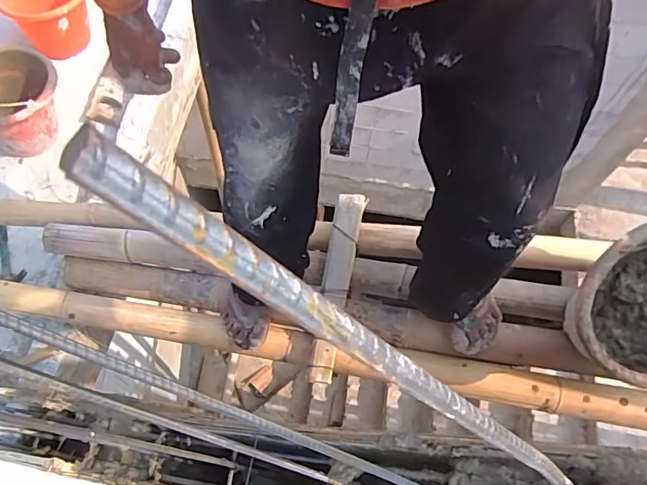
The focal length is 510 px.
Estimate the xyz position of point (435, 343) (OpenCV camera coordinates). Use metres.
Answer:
(0.223, 0.211, 1.043)

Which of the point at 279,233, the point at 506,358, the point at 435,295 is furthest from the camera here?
the point at 506,358

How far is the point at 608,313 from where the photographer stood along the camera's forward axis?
3.211ft

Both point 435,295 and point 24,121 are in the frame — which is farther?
point 24,121

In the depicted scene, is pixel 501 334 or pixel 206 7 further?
pixel 501 334

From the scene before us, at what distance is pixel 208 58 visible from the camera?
1.868 feet

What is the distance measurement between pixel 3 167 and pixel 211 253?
76.6 cm

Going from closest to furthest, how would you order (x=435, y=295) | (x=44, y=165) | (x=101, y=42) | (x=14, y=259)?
(x=435, y=295), (x=14, y=259), (x=44, y=165), (x=101, y=42)

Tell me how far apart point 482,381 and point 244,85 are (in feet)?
2.468

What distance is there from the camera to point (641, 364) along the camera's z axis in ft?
3.108

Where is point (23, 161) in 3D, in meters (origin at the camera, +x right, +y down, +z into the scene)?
(-0.860, -0.228, 1.427)

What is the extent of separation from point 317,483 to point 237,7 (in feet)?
2.448

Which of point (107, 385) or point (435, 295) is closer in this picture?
point (435, 295)

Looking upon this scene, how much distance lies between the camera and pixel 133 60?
23.07 inches

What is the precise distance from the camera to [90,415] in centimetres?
85.0

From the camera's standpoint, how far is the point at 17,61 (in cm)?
147.9

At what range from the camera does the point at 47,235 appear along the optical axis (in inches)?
43.15

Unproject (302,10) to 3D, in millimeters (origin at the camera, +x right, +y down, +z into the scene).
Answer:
(-24, -223, 537)

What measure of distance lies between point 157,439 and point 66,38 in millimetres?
1321

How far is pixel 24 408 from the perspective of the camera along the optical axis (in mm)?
1022

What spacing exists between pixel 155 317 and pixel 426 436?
0.690 m

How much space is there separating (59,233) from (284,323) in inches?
21.59

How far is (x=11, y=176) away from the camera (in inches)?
54.80
